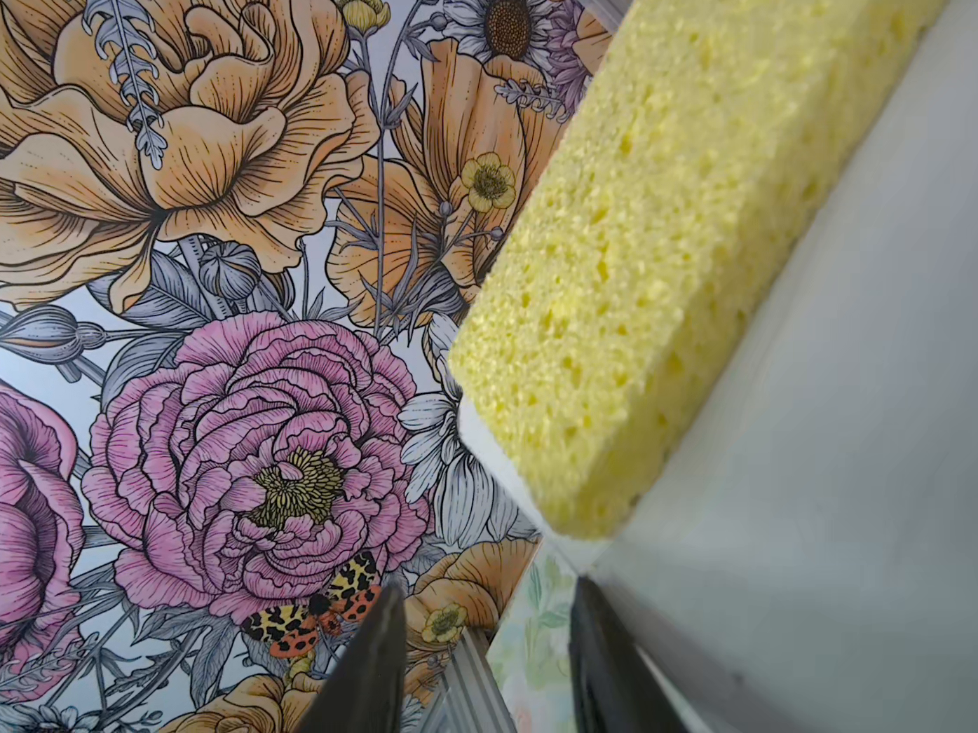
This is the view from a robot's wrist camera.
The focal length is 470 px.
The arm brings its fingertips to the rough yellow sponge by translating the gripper 5.3 centimeters right, 9.4 centimeters up and 3.9 centimeters forward.
